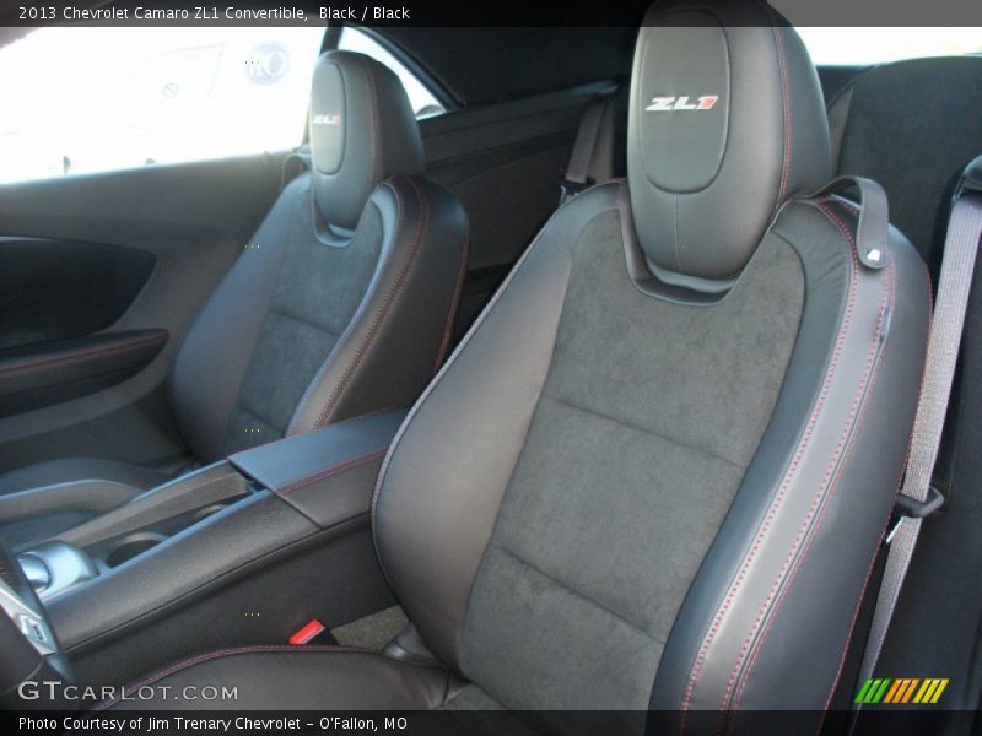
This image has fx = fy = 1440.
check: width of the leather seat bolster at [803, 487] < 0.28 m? Yes.
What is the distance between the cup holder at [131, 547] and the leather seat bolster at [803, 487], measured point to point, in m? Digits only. 0.91
